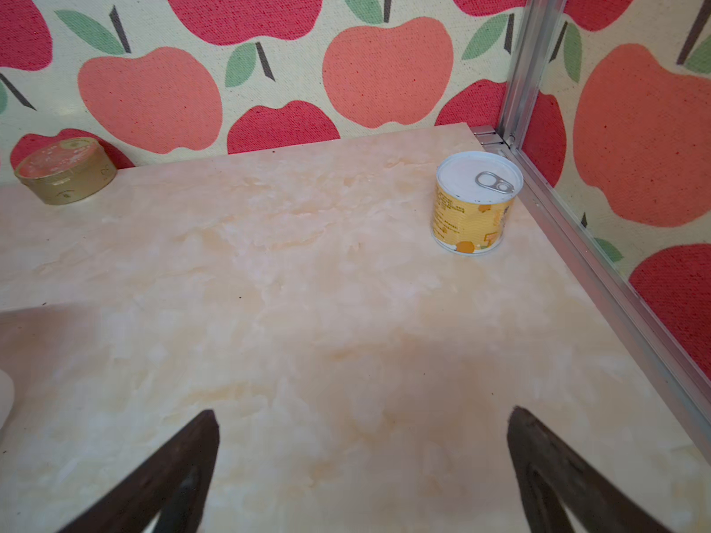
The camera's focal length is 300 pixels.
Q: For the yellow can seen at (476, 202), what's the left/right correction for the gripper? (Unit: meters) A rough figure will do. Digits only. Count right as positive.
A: 0.10
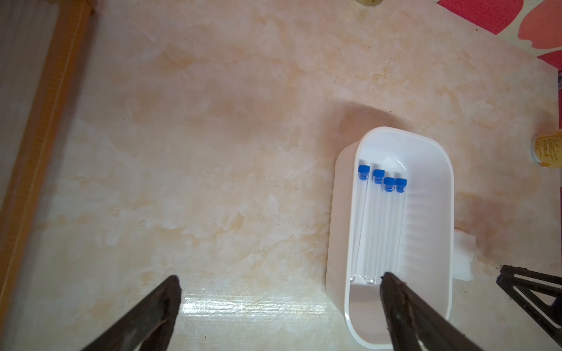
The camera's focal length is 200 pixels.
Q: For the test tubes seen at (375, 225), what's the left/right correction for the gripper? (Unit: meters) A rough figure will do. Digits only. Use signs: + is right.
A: 0.16
